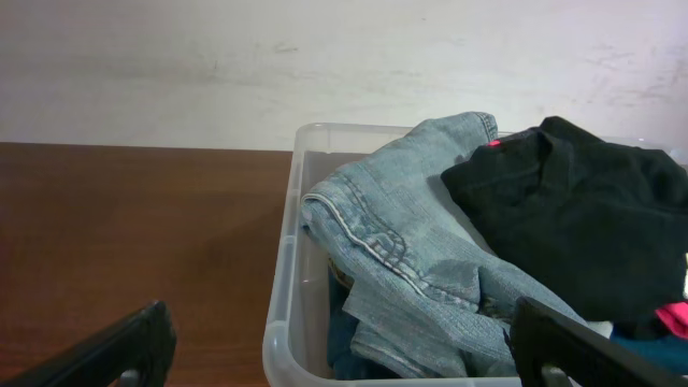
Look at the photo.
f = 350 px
For point (x=157, y=66) and point (x=223, y=232), whose distance to the camera is larger? Return JSON.
=> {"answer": "point (x=157, y=66)"}
Distance of point (x=145, y=234) from the lens? I need it in mm. Return JSON.
=> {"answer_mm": 393}
How much more distant from the viewpoint is point (x=625, y=41) than point (x=499, y=152)? I need it in mm. Return JSON.
=> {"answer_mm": 291}
Does the gap between the lens and point (x=256, y=361) exceed 200 mm? Return JSON.
=> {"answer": true}
Compute the depth of point (x=137, y=190) in camera coordinates. I need it in mm. Return JSON.
=> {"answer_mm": 475}
How far is point (x=499, y=152) from point (x=157, y=66)? I need it in mm. Return JSON.
=> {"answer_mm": 520}
how far is point (x=625, y=41) from point (x=223, y=232) in real life
I need it in mm. Return JSON.
=> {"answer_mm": 687}
